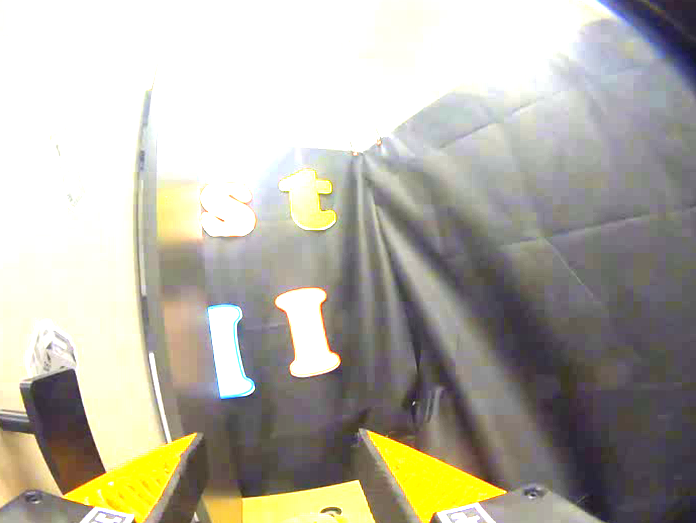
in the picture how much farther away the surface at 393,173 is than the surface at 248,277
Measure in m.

About 0.215 m

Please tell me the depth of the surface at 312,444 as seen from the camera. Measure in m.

About 0.860 m

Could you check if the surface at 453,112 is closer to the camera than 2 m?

Yes

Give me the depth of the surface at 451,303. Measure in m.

About 0.859 m

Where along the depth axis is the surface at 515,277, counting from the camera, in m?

About 0.675 m

